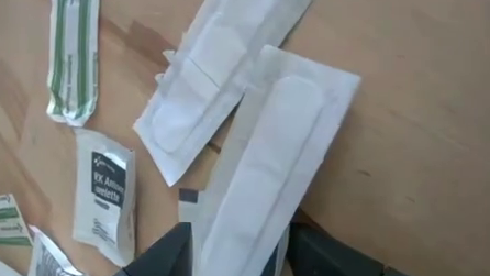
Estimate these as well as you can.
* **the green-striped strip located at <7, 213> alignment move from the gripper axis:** 6 in to the left, 2 in down
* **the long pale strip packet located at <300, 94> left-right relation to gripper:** Right
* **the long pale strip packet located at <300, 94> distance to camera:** 4 in
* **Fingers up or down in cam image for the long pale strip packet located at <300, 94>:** Up
